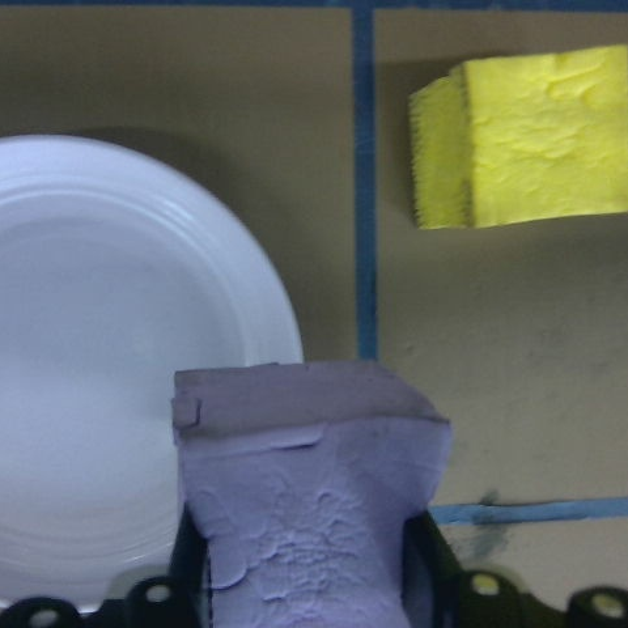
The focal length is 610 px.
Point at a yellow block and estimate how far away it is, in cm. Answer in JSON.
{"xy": [525, 138], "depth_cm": 21.5}
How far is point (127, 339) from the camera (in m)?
0.27
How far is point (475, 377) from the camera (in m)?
0.29
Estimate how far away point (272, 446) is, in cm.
13.2
